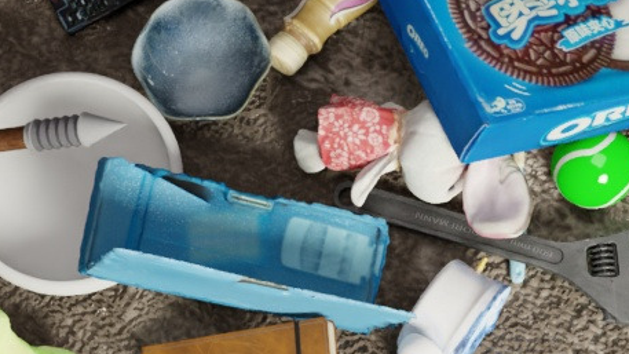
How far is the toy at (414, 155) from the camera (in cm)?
97.1
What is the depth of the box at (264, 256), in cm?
90.7
